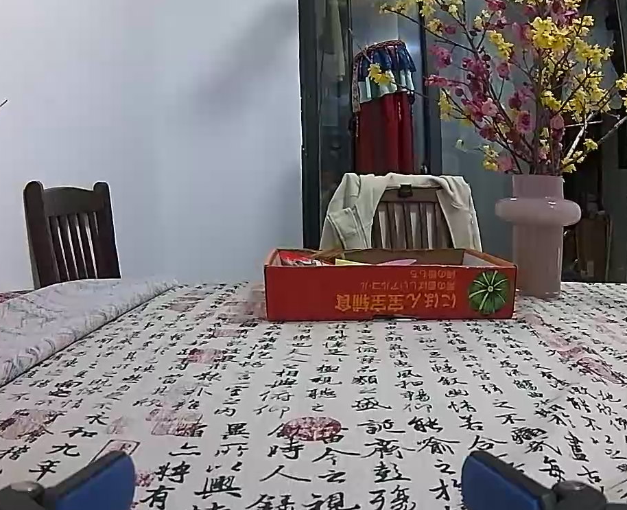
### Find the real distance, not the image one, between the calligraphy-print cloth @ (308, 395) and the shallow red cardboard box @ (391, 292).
0.272 meters

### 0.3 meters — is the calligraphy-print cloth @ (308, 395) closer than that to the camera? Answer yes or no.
No

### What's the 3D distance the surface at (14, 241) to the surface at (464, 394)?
0.989 meters

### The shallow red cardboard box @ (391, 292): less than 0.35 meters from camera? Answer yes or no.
No

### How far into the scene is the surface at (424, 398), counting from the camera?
0.381 meters

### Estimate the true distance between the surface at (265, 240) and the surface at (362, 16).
1.151 meters

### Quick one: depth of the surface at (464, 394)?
0.385 meters

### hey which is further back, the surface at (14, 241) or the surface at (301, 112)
The surface at (301, 112)

